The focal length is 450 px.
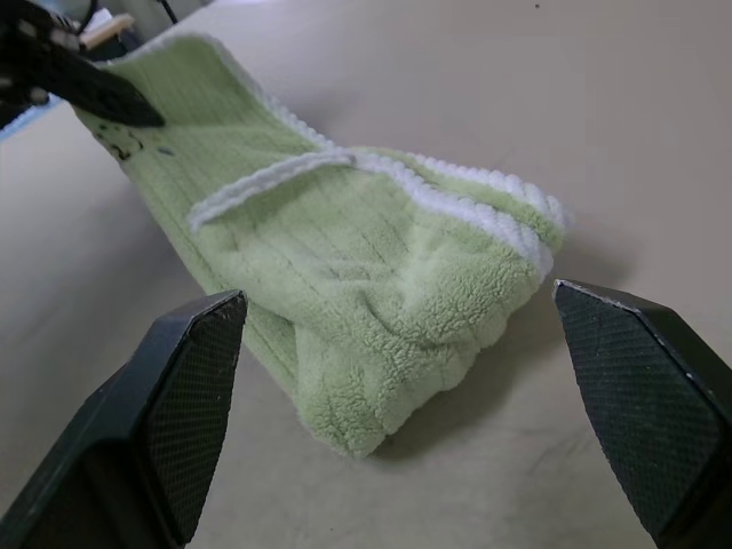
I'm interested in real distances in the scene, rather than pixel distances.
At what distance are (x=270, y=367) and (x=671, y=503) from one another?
144 mm

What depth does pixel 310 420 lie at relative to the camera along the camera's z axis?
0.483 ft

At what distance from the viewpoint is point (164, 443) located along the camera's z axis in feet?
0.20

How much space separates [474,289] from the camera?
5.64 inches

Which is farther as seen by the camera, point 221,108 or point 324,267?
point 221,108

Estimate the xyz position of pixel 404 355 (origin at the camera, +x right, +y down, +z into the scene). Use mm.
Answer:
(14, 25, 141)

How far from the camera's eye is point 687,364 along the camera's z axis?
63mm

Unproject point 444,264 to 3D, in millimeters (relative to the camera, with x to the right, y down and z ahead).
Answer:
(28, -3, 152)

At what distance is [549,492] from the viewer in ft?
0.43

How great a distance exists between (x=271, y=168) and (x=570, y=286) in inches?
7.29

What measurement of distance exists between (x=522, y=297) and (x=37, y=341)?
27.5 centimetres

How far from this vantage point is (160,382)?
6.2 centimetres

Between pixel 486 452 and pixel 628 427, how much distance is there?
0.08 meters

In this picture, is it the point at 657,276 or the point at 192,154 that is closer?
the point at 657,276

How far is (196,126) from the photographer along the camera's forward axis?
0.960 feet

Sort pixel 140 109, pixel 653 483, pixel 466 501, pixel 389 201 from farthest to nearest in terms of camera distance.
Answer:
pixel 140 109
pixel 389 201
pixel 466 501
pixel 653 483

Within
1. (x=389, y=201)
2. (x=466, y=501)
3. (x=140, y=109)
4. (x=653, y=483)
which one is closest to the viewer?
(x=653, y=483)

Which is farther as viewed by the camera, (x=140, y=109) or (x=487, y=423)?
(x=140, y=109)

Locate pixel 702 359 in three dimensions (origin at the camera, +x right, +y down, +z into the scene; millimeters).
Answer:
(49, 12, 64)

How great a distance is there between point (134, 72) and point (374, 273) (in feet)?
0.81

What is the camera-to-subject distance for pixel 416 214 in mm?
186

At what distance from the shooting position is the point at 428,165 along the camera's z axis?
0.21 meters

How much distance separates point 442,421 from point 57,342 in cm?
23.0
